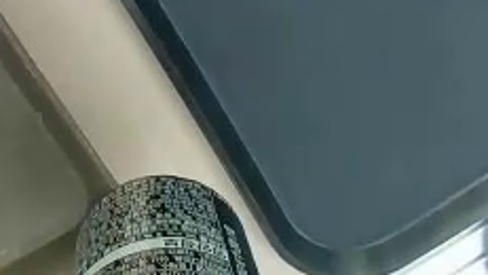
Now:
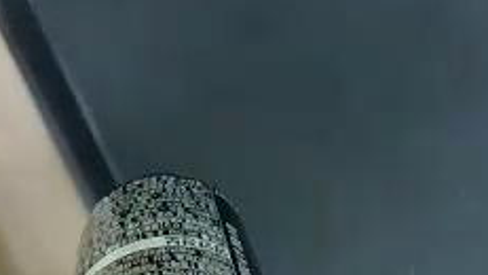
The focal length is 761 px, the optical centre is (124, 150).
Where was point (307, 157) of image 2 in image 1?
out of view
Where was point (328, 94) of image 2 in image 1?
out of view
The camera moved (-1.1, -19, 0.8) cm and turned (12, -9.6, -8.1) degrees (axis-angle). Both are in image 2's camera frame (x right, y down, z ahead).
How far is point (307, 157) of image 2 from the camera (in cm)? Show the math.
Match in image 1: out of view, so can't triangulate
Estimated depth ≈ 29.9 cm
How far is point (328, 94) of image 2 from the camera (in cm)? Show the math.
Match in image 1: out of view, so can't triangulate
Estimated depth ≈ 29.4 cm
